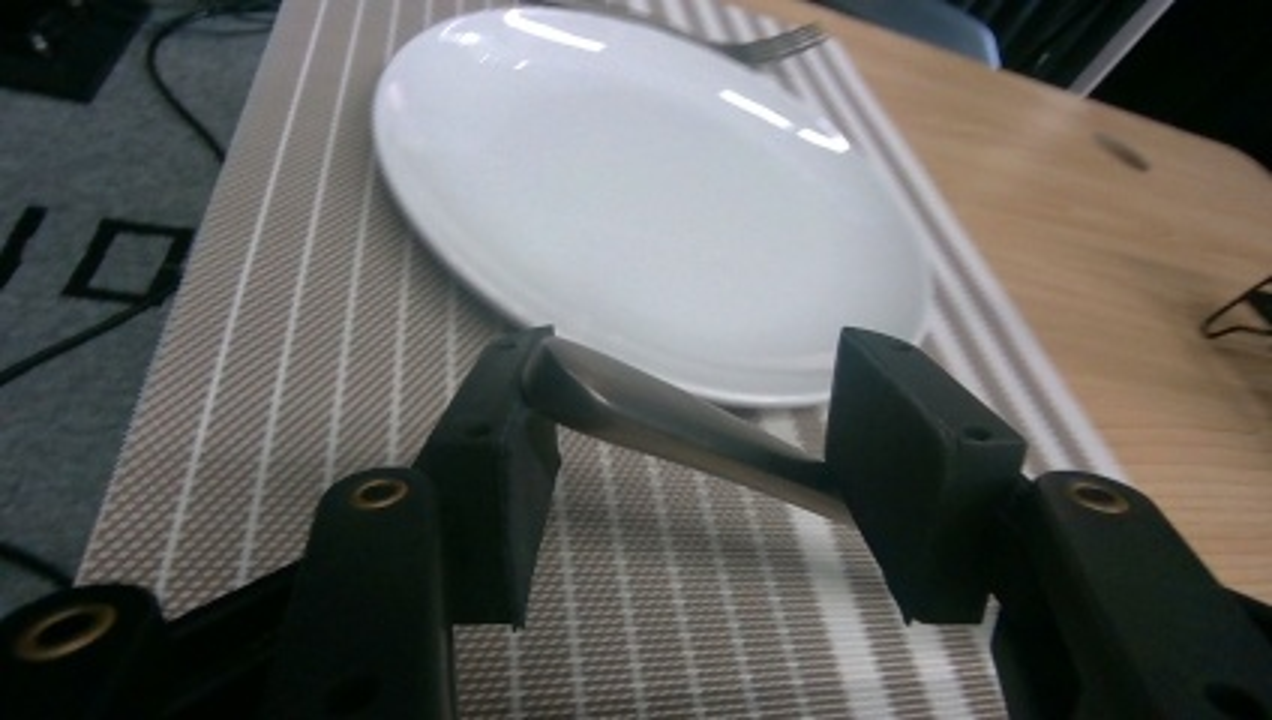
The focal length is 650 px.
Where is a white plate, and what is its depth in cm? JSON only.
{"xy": [646, 196], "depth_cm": 23.6}
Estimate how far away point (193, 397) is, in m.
0.140
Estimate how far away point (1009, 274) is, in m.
0.308
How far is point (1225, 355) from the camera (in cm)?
33.1
